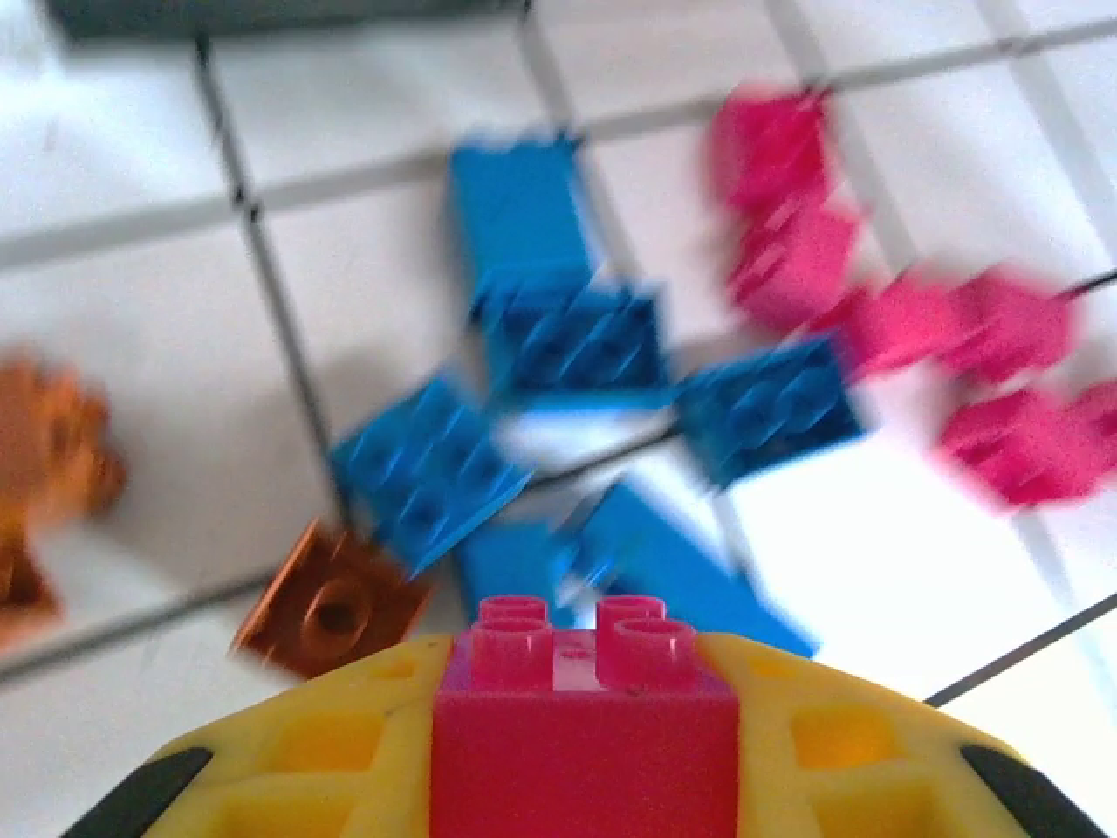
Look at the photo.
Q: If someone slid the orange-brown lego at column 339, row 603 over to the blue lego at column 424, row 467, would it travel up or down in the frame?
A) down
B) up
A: B
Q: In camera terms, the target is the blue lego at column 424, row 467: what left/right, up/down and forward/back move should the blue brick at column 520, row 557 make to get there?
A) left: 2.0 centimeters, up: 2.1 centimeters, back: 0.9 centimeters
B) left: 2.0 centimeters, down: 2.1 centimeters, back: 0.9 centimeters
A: A
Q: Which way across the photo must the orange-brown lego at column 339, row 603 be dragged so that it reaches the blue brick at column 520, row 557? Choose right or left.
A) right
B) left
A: A
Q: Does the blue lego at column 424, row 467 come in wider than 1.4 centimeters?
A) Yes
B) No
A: A
